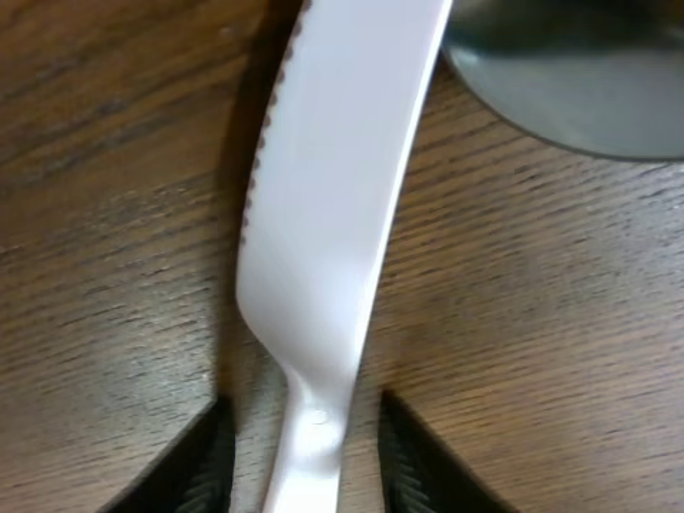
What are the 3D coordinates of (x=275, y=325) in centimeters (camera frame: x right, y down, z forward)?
(-1.1, 1.2, 7.7)

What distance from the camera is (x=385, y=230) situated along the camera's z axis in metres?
0.07

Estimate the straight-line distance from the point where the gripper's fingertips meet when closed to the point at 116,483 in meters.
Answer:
0.05

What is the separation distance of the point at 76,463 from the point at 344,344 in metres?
0.07

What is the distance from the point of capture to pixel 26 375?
0.09 metres

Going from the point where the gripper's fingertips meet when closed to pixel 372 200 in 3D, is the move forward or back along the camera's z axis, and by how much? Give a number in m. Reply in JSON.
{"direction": "back", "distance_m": 0.028}

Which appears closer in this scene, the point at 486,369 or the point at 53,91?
the point at 53,91

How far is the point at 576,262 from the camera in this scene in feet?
0.27

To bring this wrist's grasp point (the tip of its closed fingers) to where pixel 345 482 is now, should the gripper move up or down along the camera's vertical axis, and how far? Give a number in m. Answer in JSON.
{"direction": "down", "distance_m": 0.019}

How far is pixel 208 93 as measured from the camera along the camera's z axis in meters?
0.06

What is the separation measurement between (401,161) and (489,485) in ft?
0.28

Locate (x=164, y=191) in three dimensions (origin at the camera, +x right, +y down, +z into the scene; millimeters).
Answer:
(-27, -10, 70)

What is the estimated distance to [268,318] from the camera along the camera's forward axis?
76 millimetres

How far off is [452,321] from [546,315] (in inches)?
0.67

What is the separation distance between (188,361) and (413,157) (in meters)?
0.06

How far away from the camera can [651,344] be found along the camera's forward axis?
0.298ft

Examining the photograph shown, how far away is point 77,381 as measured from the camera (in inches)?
3.46

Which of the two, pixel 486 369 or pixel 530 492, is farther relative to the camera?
pixel 530 492

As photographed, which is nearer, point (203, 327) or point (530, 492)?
point (203, 327)

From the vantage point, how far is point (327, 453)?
0.09 meters

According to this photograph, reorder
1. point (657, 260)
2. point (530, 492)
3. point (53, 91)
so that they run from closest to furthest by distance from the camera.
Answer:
point (53, 91), point (657, 260), point (530, 492)

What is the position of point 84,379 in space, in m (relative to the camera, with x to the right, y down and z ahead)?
(-0.051, 0.024, 0.088)

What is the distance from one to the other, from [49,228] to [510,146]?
7.3cm

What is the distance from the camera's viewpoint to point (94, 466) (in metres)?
0.10

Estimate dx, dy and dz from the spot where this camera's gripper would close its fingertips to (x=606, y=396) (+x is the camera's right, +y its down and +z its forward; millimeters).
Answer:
(61, -5, 3)

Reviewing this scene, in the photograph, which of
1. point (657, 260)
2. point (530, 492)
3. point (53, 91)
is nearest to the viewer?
point (53, 91)

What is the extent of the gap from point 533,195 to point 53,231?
0.252 ft
